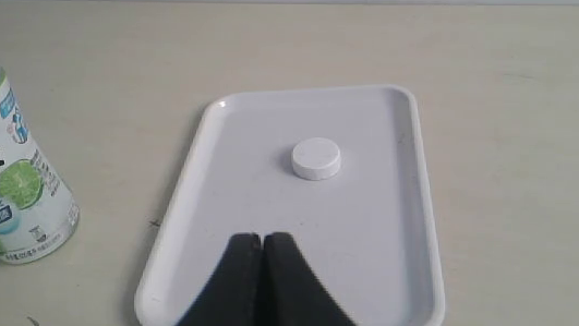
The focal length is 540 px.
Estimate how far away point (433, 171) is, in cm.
42.4
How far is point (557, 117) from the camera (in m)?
0.451
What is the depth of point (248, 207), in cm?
42.2
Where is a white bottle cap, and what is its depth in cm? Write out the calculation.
Position in the image: (315, 155)
Edge pixels: (292, 159), (340, 159)
Size in the image = 340 - 292 = 48 px
Actual size ≈ 3.9 cm
Depth = focal length · actual size / size in the image = 540 · 3.9 / 48 = 43.9 cm
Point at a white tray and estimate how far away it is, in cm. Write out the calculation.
Position in the image: (361, 226)
Edge pixels: (169, 204), (432, 218)
Size in the image = √((432 - 169)² + (218 - 204)²) = 263 px
Actual size ≈ 19.8 cm
Depth = focal length · actual size / size in the image = 540 · 19.8 / 263 = 40.7 cm
